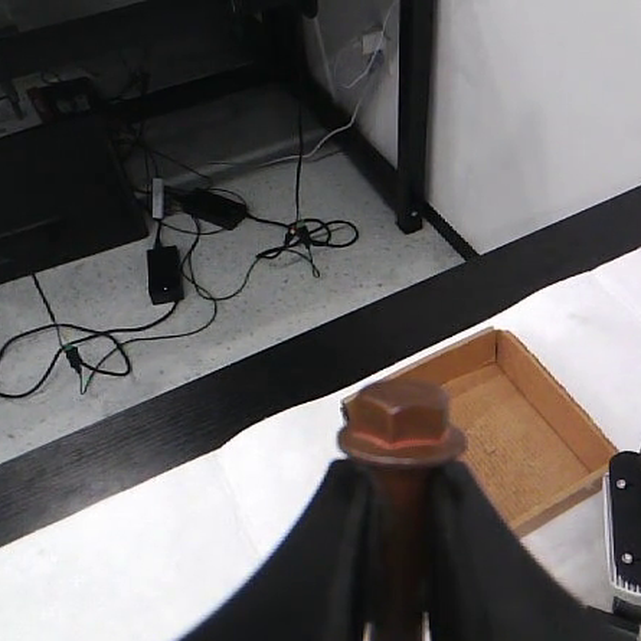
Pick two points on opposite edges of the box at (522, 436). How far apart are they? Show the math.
Physical span ~ 15.9 cm
Edges: (450, 347), (576, 503)
Span in the image = sqrt((576 - 450)**2 + (503 - 347)**2) = 201 px
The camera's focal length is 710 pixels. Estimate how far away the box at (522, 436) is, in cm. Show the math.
Distance = focal length * physical span / span in the image = 710 * 15.9 / 201 = 56.2 cm
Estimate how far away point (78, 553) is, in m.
0.523
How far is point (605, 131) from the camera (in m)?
1.125
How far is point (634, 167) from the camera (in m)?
1.102
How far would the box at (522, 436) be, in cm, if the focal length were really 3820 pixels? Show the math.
Distance = focal length * physical span / span in the image = 3820 * 15.9 / 201 = 302.2 cm
